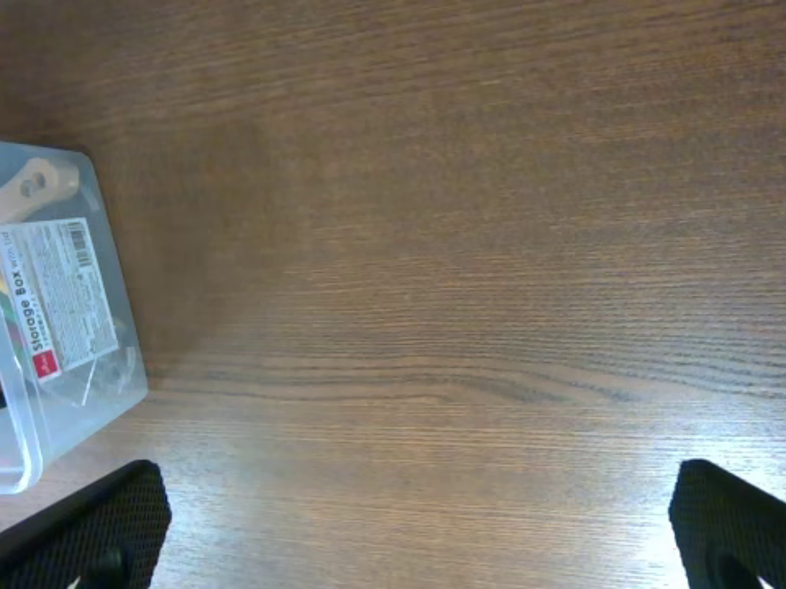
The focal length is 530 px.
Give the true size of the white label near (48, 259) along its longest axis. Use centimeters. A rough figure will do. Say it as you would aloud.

eight centimetres

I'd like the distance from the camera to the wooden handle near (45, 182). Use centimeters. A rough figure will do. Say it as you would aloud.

twenty-nine centimetres

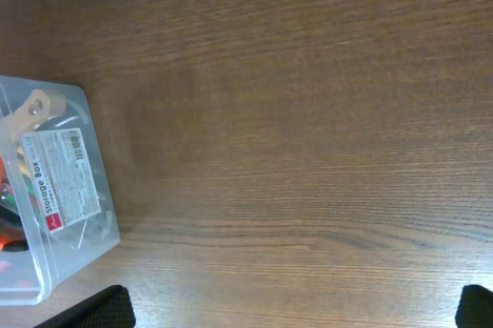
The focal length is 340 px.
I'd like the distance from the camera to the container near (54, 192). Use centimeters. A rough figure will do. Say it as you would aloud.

twenty-seven centimetres

